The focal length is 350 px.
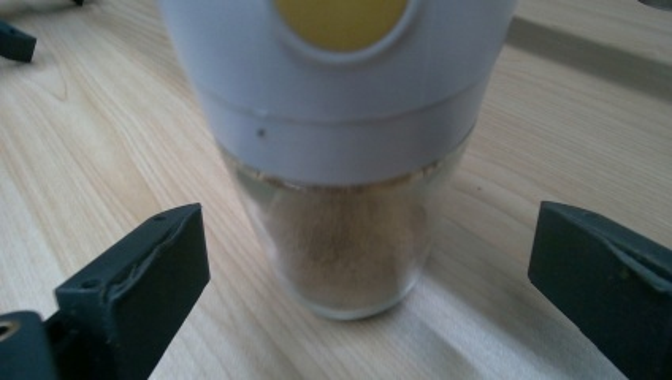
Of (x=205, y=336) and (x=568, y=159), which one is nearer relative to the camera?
(x=205, y=336)

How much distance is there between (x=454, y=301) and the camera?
0.13 m

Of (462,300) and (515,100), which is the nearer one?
(462,300)

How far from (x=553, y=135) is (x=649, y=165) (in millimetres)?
43

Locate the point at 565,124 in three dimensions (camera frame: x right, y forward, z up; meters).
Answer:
(0.126, 0.188, 0.036)

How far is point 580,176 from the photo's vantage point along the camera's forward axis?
16.4 cm

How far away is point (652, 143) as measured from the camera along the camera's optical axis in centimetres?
17.6

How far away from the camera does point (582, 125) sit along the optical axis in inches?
7.35

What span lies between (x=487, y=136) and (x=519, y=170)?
2.5 centimetres

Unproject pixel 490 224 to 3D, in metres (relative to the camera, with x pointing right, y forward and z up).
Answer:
(0.068, 0.150, -0.015)

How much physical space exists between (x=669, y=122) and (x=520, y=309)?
150 millimetres

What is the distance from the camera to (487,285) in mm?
131

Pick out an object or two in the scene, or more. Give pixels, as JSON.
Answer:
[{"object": "jar", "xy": [349, 238]}]

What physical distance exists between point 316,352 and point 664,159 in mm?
190

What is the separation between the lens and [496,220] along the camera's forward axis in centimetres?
15.0

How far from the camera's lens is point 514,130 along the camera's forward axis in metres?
0.19

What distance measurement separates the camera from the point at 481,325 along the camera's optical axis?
12.3 centimetres
